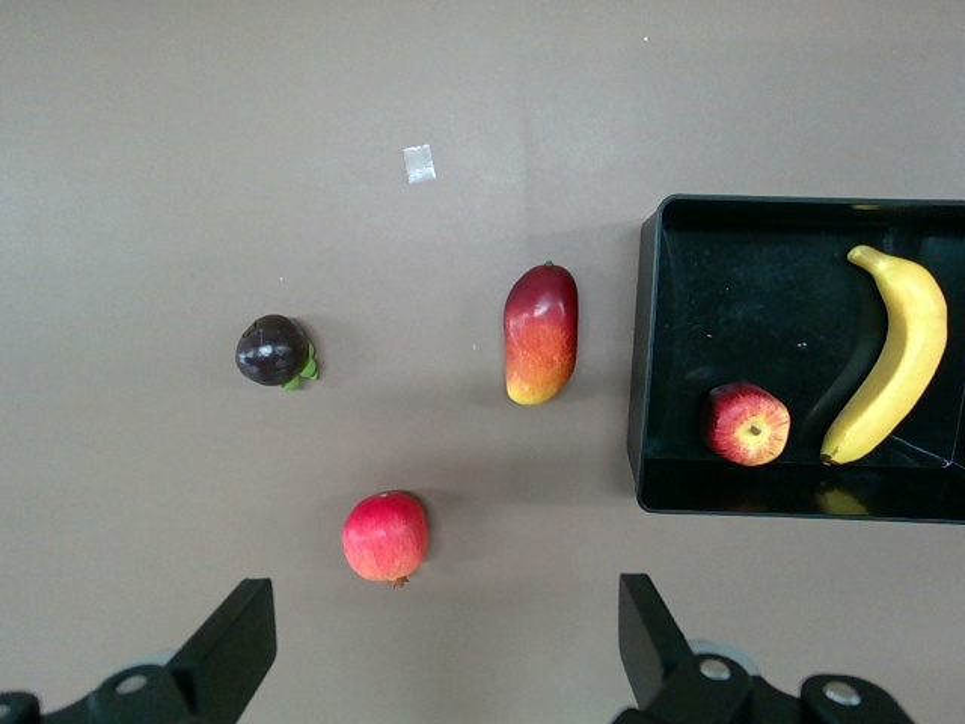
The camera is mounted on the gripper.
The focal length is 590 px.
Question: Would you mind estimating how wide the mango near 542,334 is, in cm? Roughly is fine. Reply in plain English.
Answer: The width of the mango near 542,334 is 6 cm.

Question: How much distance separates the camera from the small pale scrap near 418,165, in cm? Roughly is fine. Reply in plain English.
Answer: In this image, the depth of the small pale scrap near 418,165 is roughly 51 cm.

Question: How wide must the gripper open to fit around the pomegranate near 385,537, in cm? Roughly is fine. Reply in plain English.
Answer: The pomegranate near 385,537 is roughly 8 cm across.

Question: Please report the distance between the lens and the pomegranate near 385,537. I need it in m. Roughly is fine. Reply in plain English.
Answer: From where the picture was taken, the pomegranate near 385,537 is about 0.51 m away.

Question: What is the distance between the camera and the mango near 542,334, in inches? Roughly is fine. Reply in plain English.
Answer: From where the picture was taken, the mango near 542,334 is about 19 in away.

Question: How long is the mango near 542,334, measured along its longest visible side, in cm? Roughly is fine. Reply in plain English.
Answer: The overall length of the mango near 542,334 works out to 12 cm.

